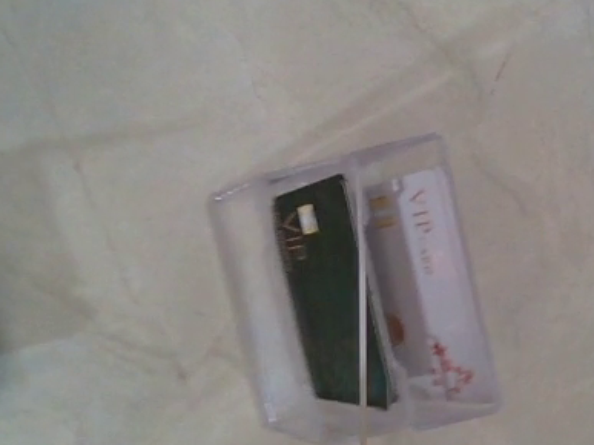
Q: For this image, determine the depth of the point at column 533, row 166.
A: Around 28 cm.
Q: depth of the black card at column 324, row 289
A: Around 23 cm.
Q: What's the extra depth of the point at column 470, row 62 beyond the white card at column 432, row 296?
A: Around 6 cm.
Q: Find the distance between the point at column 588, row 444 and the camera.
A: Around 28 cm.
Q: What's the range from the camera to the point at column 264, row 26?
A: Around 27 cm.
